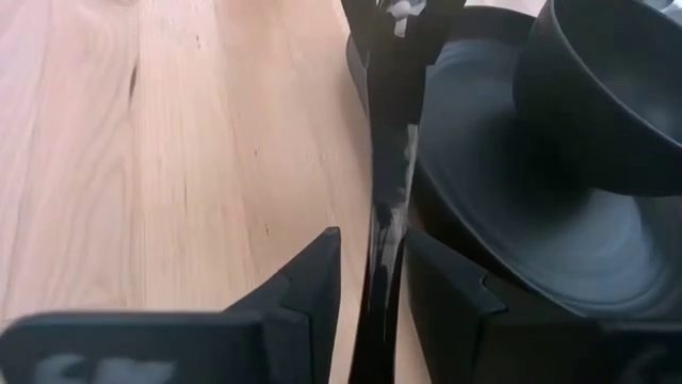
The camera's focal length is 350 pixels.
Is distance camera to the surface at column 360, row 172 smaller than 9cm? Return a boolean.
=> false
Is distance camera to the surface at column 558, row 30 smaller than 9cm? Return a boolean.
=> false
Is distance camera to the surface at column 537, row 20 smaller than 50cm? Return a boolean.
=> true
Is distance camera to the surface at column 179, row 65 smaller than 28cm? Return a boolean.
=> true
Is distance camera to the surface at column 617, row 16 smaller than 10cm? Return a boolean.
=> false
